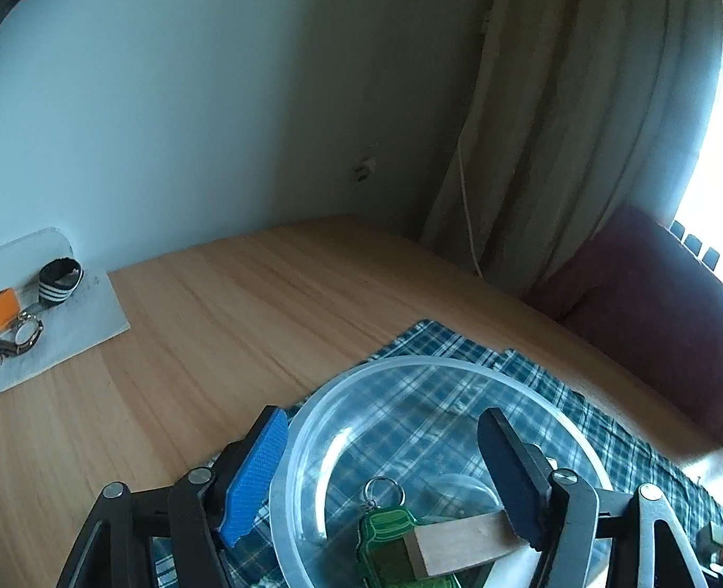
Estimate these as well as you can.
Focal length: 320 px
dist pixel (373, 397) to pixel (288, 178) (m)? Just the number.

0.362

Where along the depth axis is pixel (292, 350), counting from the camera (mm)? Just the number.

262

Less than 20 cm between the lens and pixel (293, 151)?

no

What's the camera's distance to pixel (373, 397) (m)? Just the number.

0.236

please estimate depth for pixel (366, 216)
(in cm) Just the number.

62.9

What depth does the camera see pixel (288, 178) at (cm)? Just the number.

46.4

